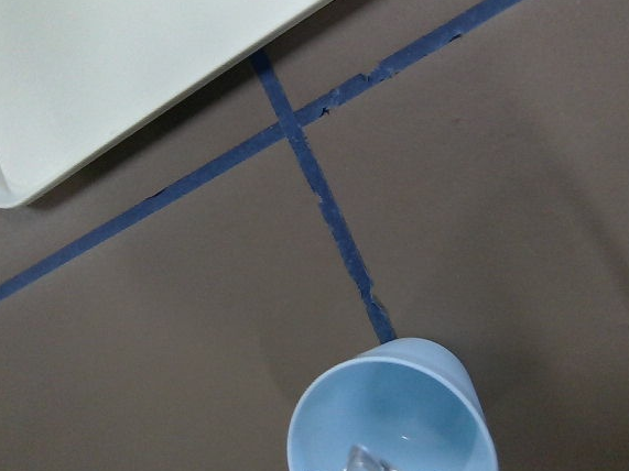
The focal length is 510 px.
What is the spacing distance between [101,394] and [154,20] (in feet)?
0.774

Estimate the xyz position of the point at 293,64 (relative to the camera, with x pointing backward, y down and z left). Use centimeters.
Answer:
(-28.1, -9.5, 1.2)

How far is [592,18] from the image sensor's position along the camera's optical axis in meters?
0.231

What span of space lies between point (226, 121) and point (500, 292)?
177 millimetres

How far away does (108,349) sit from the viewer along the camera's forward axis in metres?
0.328

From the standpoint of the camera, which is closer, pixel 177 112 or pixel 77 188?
pixel 177 112

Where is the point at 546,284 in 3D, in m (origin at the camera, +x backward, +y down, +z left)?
(-0.241, 0.023, -0.111)

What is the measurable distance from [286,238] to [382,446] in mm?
118

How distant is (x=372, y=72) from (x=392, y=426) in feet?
0.595

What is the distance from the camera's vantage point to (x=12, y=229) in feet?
1.154

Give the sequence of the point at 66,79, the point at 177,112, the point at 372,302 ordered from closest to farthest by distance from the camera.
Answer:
1. the point at 372,302
2. the point at 177,112
3. the point at 66,79

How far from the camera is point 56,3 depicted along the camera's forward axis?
33.4 centimetres

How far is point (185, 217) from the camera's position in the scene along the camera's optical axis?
12.06 inches

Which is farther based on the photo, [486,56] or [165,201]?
[165,201]

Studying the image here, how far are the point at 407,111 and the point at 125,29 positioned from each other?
0.606ft

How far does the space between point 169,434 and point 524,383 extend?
0.683 feet

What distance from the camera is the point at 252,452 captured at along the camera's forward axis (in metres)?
0.295

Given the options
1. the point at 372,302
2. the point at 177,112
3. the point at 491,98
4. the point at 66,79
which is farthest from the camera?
the point at 66,79

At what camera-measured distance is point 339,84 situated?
27.2cm

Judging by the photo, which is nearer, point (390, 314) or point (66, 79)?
point (390, 314)

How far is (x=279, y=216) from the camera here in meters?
0.286

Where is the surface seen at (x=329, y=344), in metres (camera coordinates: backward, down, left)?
(-0.278, 0.060, -0.008)

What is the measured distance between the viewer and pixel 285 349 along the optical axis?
0.287 meters
